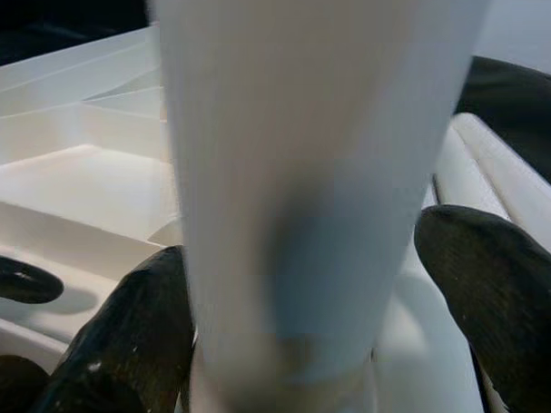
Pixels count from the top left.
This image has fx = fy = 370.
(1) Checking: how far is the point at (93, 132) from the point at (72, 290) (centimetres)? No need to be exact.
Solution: ~16 centimetres
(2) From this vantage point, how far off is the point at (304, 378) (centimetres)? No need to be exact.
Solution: ~7 centimetres
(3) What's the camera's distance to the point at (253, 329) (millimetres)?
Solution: ~64 millimetres
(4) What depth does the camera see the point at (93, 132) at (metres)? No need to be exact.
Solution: ~0.28 metres
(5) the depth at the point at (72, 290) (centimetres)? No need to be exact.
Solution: ~16 centimetres
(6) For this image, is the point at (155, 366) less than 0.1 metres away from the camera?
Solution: Yes
